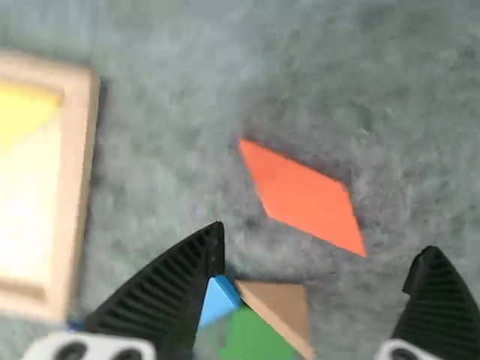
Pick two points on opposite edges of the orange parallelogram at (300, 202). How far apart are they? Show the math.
Real span ≈ 2.8 cm
Endpoints: (290, 225), (315, 169)
Span in pixels = √((315 - 290)² + (225 - 169)²) = 61 px
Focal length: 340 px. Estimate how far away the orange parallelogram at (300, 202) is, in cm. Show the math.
Distance from the camera = focal length × real span / span in pixels = 340 × 2.8 / 61 = 15.6 cm
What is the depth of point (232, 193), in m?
0.155
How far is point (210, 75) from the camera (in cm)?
14.0
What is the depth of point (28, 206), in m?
0.158
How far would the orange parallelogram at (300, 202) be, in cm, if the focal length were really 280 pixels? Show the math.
Distance from the camera = focal length × real span / span in pixels = 280 × 2.8 / 61 = 12.9 cm
